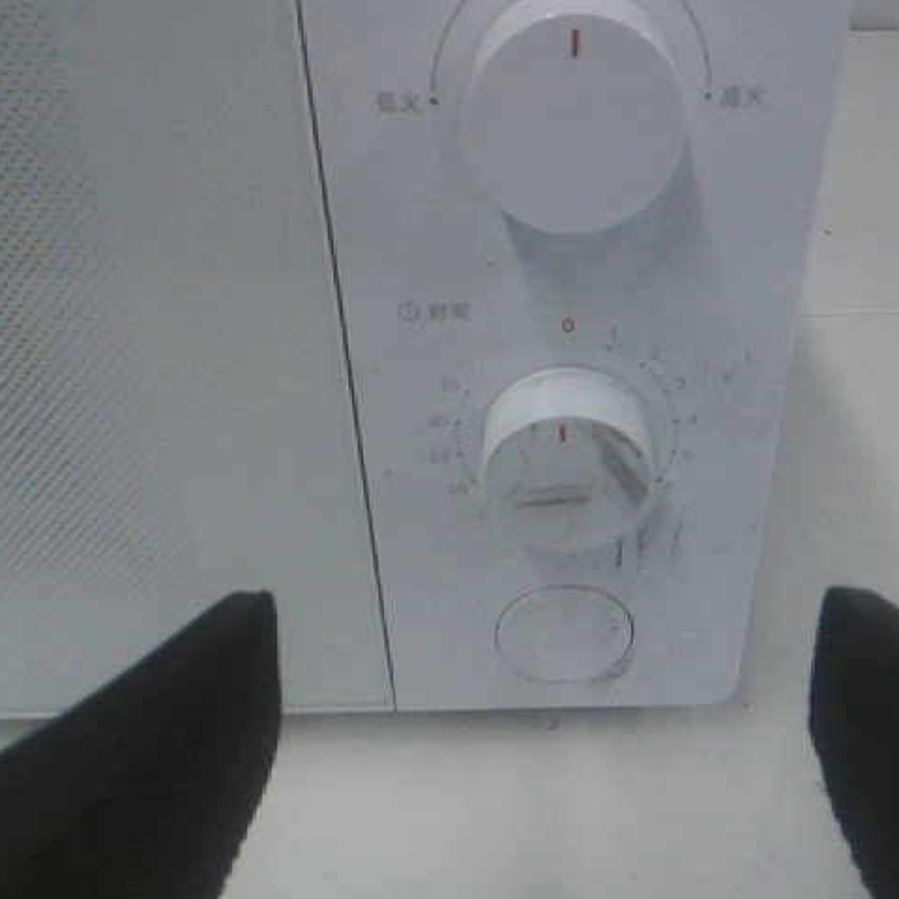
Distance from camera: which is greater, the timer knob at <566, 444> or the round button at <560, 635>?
The round button.
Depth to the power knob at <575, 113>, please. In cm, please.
Around 15.2cm.
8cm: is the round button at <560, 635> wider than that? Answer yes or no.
No.
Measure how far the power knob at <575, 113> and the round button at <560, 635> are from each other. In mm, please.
Around 140mm.
